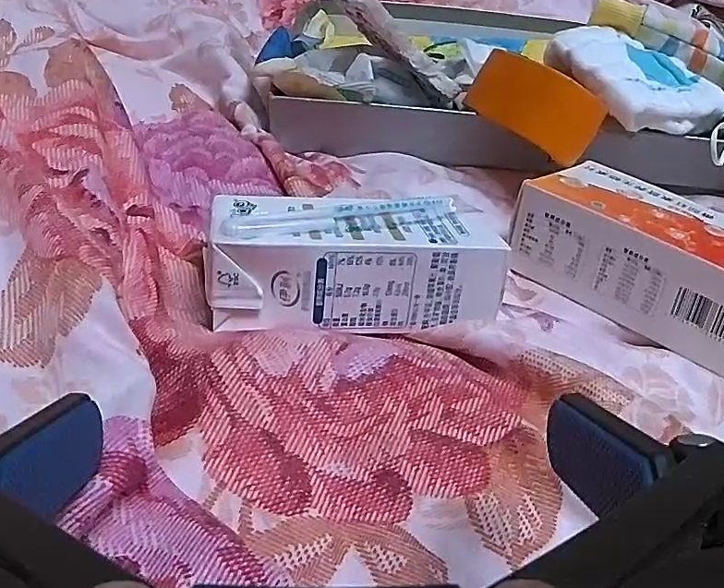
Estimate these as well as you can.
Q: Between the surface at (355, 444) and the surface at (570, 162), which is further from where the shot was taken?
A: the surface at (355, 444)
B: the surface at (570, 162)
A: B
Q: Between the surface at (498, 514) and the surface at (696, 383), which is further from where the shot was taken?
A: the surface at (696, 383)
B: the surface at (498, 514)
A: A
Q: Between the surface at (645, 378) and the surface at (544, 6), which is further from where the shot was taken?
A: the surface at (645, 378)
B: the surface at (544, 6)
A: B
Q: Work out how far the surface at (102, 235) is from the camera's viewpoint.
A: 7.4 cm
B: 21.9 cm
C: 12.7 cm
D: 4.3 cm
A: B
Q: Measure the straight-line distance from the surface at (355, 444) to the surface at (498, 514).
A: 1.6 cm
B: 7.9 cm
C: 4.6 cm
D: 2.7 cm
A: C
Q: how far the surface at (645, 378) from the surface at (570, 162)
A: 7.5 cm
B: 13.1 cm
C: 4.3 cm
D: 2.5 cm
A: B
Q: Find the distance between the surface at (696, 383) and the surface at (102, 235).
A: 37.6 cm
B: 24.1 cm
A: B
